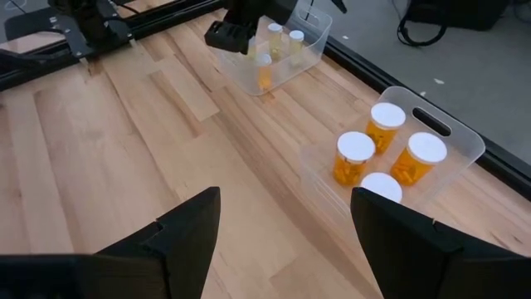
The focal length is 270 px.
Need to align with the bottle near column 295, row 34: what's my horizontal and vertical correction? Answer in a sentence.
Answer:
Move the gripper 46 millimetres to the right and 84 millimetres up.
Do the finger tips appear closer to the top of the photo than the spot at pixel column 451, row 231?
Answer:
Yes.
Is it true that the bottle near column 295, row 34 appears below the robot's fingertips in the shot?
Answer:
No.
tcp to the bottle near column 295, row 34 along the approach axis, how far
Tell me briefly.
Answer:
Still 438 millimetres.
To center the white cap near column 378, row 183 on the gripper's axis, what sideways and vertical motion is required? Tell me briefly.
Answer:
Move 119 millimetres to the right and 84 millimetres down.
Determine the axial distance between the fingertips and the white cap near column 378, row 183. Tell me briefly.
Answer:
Estimated 177 millimetres.
